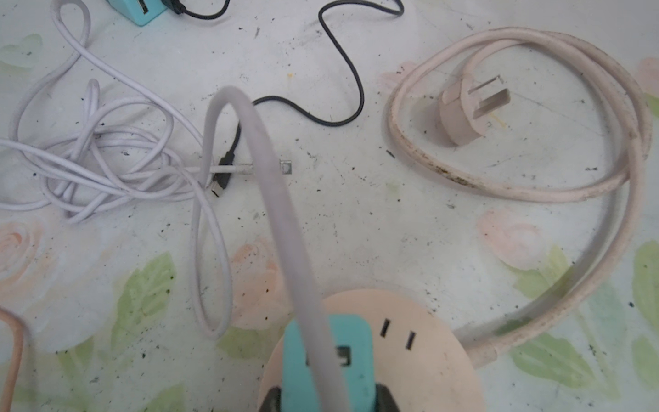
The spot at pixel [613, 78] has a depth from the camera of 239 millimetres.
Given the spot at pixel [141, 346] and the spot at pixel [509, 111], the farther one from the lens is the spot at pixel [509, 111].
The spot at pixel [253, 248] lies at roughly 187 millimetres from the camera.
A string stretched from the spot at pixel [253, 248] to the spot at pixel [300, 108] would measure 100 millimetres.
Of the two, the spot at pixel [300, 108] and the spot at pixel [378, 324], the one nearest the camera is the spot at pixel [378, 324].
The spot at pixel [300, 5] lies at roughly 271 millimetres from the camera.
